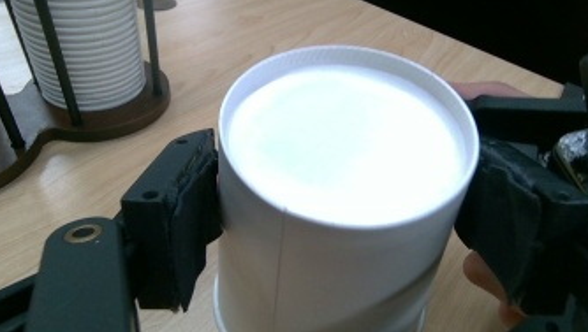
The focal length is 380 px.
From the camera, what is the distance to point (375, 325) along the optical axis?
9.0 cm

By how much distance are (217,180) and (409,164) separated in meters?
0.04

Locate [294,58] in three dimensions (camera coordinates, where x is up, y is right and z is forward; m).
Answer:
(0.027, 0.000, 0.096)

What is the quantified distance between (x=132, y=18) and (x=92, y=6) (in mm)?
34

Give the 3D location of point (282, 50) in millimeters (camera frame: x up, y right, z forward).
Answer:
(126, -12, 409)

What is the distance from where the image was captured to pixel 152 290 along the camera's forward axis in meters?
0.08

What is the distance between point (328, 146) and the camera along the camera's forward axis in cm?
8.4

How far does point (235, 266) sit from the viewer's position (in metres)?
0.09

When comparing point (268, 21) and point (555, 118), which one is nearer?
point (555, 118)

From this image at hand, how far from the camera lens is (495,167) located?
8.3 centimetres

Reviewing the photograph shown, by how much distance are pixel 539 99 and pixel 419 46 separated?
1.165ft

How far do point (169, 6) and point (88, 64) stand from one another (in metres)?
0.24

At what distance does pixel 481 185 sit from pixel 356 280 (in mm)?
36

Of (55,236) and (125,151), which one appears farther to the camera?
(125,151)

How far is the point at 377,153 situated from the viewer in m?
0.08

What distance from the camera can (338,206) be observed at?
7.4cm

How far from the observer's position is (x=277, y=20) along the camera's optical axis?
0.47 m

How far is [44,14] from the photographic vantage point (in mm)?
211

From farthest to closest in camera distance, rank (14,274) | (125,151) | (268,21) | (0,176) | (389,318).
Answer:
(268,21)
(125,151)
(0,176)
(14,274)
(389,318)

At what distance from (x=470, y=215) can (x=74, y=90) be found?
26.8 cm

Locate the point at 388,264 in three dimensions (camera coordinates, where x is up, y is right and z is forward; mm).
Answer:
(-20, 19, 77)

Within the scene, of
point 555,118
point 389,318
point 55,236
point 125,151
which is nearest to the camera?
point 55,236

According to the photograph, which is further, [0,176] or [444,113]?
[0,176]
